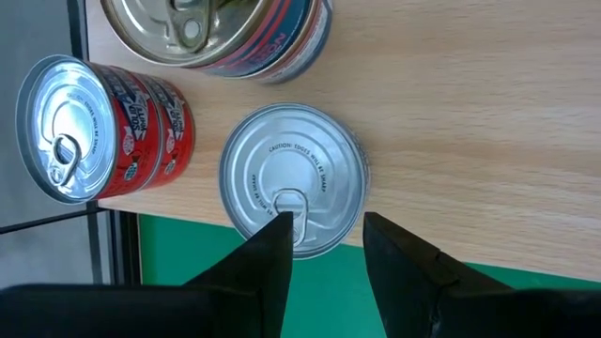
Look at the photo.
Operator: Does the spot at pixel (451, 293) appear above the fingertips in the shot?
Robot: No.
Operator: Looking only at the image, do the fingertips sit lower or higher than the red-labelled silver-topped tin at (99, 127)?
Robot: In the image, the fingertips appear lower than the red-labelled silver-topped tin at (99, 127).
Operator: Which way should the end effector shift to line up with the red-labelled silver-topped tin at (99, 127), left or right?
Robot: Confirmed: left.
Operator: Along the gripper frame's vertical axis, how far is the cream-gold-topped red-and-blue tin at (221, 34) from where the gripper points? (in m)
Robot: It's 0.065 m up in the gripper's frame.
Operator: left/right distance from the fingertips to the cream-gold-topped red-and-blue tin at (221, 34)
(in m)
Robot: Maybe 0.041 m to the left.
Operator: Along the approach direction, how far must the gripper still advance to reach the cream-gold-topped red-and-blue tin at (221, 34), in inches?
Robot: Roughly 1.0 in ahead of the tips.
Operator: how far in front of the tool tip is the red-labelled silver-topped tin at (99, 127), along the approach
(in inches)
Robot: Around 2.6 in to go.
